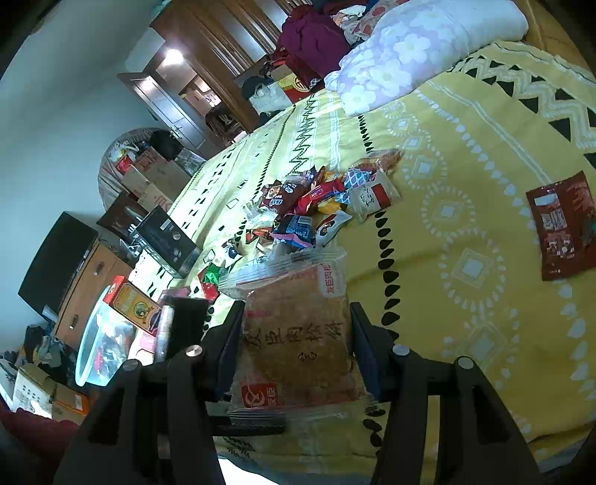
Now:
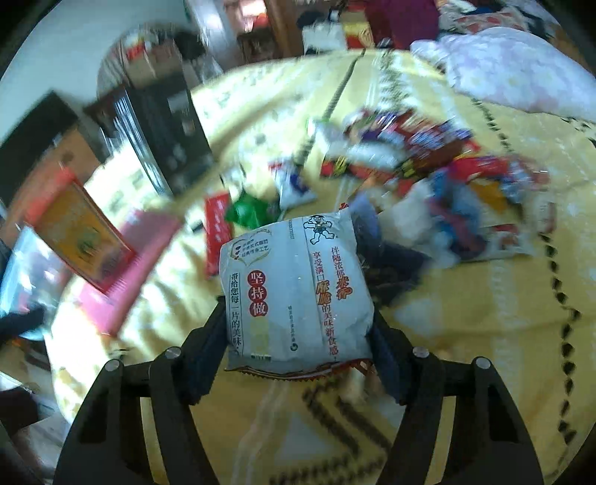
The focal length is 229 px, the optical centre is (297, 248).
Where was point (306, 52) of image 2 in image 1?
[260, 119]
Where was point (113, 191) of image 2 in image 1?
[148, 283]
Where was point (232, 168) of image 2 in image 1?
[208, 252]
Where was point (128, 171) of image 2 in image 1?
[152, 269]
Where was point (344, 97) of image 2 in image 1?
[269, 170]
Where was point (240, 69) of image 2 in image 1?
[211, 159]
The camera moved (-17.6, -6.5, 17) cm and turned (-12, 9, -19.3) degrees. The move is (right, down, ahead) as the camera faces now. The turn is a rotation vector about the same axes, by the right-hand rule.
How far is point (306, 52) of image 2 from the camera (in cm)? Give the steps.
Same point in image 1: (260, 119)
Lens distortion: too large to triangulate
Depth by eye ≈ 117.3 cm
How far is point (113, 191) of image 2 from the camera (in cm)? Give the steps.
Same point in image 1: (148, 283)
Lens distortion: too large to triangulate
Depth by eye ≈ 39.5 cm
